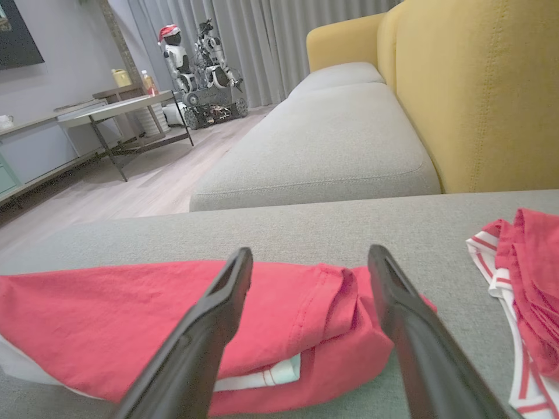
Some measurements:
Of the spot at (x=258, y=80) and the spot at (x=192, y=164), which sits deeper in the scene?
the spot at (x=258, y=80)
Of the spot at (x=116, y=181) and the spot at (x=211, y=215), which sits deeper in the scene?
the spot at (x=116, y=181)
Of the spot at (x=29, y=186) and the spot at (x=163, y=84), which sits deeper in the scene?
the spot at (x=163, y=84)
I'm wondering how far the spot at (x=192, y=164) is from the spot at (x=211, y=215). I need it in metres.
approximately 1.76 metres
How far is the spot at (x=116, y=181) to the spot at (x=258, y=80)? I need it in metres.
approximately 2.23 metres
